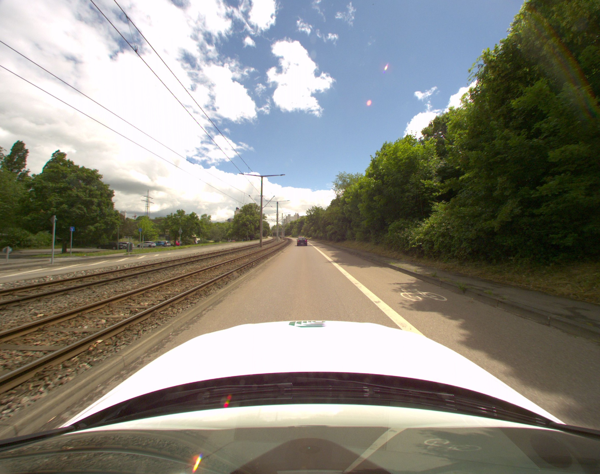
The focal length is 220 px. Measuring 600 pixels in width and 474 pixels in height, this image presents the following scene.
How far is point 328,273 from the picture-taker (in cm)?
938

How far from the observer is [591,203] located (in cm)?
490

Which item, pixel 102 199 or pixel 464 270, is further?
pixel 102 199

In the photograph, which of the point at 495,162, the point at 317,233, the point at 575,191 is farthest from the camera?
the point at 317,233

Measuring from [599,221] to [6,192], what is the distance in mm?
49559

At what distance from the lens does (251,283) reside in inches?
289

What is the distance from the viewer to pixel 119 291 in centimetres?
653

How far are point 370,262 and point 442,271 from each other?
5.06 m

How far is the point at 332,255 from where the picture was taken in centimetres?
1882

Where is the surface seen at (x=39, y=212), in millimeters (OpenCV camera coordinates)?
(-30976, -2716, 26324)

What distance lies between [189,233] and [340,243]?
3415cm

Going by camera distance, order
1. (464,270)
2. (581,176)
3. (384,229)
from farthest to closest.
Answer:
(384,229) → (464,270) → (581,176)

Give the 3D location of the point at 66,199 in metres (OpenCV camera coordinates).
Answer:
(-27.53, -4.19, 26.05)

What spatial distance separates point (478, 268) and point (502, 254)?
833mm

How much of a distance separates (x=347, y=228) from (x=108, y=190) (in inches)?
1319

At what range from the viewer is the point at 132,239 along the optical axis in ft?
223

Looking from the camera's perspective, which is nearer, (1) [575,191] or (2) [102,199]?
(1) [575,191]

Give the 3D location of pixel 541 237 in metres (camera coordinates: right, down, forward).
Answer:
(6.49, 0.04, 6.15)

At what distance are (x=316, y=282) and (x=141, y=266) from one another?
31.6ft

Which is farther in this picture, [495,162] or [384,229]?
[384,229]

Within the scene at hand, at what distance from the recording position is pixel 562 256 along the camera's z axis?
5.80m

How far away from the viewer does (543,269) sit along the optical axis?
5.98 meters

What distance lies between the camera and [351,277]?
27.5ft
